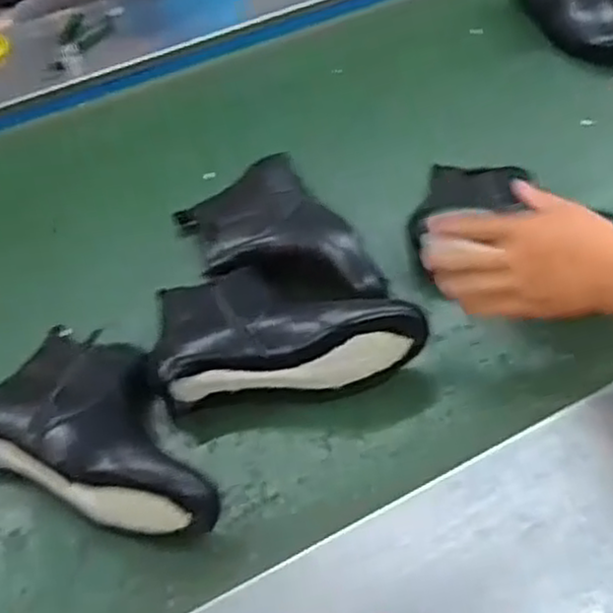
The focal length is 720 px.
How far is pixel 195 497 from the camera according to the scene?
1.893 feet

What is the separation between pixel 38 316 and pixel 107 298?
0.093m

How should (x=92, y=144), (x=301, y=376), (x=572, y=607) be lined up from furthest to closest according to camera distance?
(x=92, y=144) > (x=301, y=376) > (x=572, y=607)

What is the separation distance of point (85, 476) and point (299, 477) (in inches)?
7.03

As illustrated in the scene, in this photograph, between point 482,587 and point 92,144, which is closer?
point 482,587

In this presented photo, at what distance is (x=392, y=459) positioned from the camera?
640mm

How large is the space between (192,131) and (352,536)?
603 millimetres

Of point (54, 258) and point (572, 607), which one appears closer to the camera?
point (572, 607)

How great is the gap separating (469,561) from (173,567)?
0.797 feet

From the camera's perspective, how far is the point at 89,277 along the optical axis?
1.002 meters

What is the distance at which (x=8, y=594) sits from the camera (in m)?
0.618

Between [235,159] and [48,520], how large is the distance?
516 millimetres

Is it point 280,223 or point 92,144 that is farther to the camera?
point 92,144

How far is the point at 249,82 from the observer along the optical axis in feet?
3.164

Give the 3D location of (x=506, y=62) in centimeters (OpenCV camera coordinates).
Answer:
(28.5, -34.9, 100.0)

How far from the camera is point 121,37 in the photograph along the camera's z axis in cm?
117.1

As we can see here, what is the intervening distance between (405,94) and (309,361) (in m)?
0.522

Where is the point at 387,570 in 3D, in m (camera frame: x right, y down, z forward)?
(0.061, 0.197, 0.543)

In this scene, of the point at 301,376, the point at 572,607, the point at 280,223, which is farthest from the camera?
the point at 280,223

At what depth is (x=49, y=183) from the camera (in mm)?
965

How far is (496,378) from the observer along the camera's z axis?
2.198 feet

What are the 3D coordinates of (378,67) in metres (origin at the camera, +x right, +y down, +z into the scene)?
(0.108, -0.355, 1.053)

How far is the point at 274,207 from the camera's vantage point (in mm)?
780
